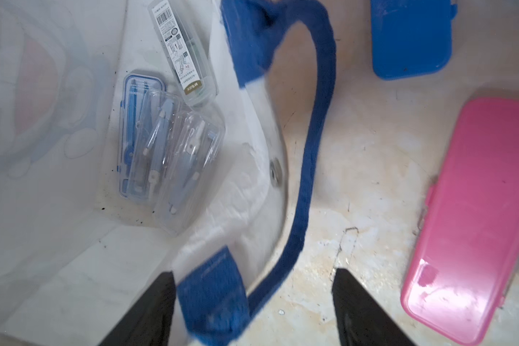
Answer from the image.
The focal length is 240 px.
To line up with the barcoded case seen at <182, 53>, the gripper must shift left.
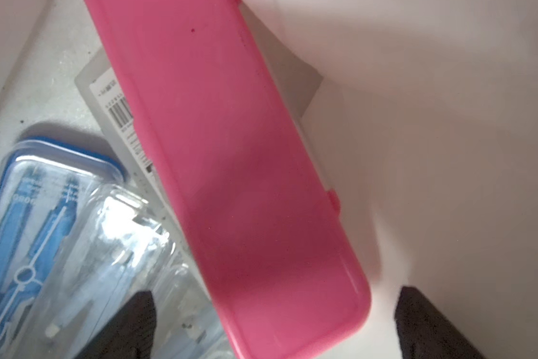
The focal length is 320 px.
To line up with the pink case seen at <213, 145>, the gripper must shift left.
